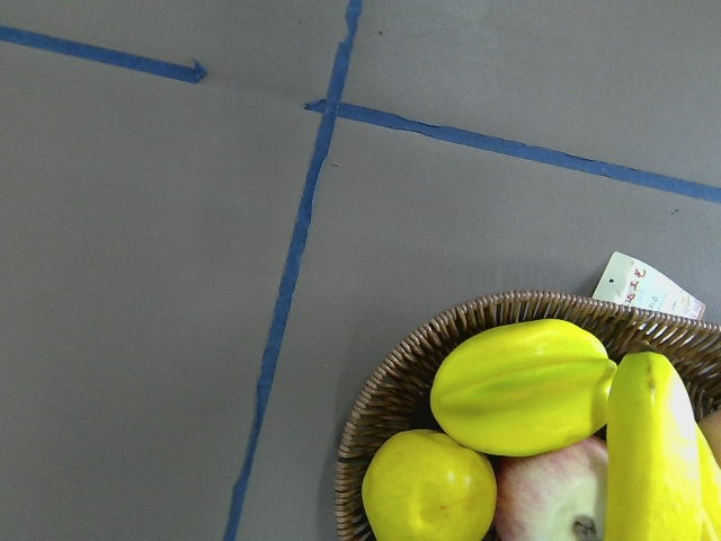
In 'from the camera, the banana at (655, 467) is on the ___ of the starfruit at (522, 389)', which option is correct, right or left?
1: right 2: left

1

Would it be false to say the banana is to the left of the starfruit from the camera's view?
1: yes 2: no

1

